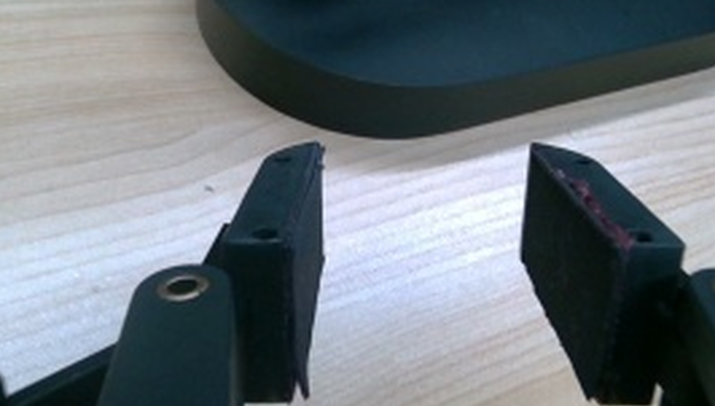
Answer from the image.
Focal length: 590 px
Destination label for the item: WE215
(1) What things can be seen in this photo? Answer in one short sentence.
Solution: Two dark gripper jaws and a dark object with a rounded corner are seen over a pale wood-grain surface.
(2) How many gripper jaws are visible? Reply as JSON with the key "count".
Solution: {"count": 2}
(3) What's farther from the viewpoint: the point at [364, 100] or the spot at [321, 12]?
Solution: the spot at [321, 12]
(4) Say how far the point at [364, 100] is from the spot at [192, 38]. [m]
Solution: 0.081 m
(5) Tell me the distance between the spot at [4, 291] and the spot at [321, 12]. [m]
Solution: 0.159 m
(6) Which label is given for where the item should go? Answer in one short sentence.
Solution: The item should go to WE215.
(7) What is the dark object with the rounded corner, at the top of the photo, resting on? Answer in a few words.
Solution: A pale wood-grain surface.
